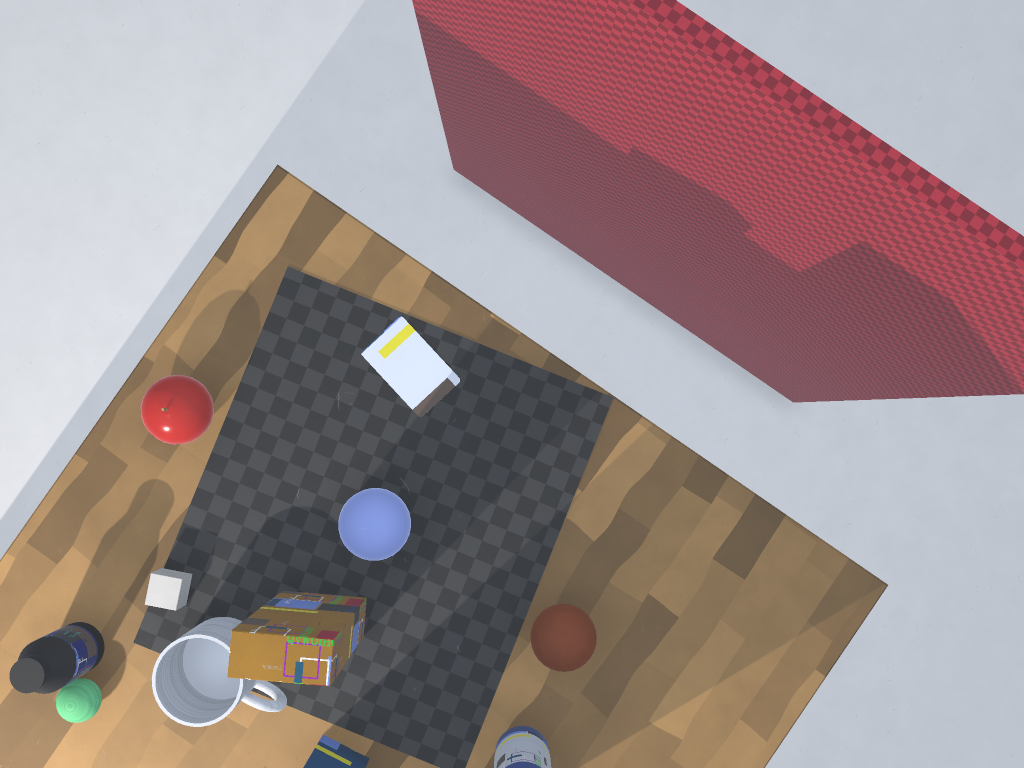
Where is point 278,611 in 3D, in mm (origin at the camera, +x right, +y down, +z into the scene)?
(-202, 197, 867)

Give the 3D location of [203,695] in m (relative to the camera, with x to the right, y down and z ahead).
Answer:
(-0.293, 0.296, 0.954)

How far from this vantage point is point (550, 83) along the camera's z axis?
102.5cm

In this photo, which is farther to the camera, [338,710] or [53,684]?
[338,710]

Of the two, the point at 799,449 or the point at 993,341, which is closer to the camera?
the point at 993,341

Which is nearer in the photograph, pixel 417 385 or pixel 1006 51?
pixel 417 385

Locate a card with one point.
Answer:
[410,366]

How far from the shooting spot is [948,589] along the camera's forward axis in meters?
1.780

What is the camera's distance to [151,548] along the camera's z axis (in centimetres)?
96.4

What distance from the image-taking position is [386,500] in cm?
91.1

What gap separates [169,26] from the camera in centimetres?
181.0

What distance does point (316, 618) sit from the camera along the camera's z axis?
852 mm

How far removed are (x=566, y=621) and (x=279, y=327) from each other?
0.389m

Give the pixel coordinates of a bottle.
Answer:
(57, 659)

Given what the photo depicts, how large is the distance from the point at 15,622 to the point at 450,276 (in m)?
1.004

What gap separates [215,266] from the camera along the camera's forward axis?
0.972 metres

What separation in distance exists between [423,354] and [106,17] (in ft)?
4.063

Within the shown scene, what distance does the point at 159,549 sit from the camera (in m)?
0.964

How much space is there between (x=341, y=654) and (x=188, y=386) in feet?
0.937
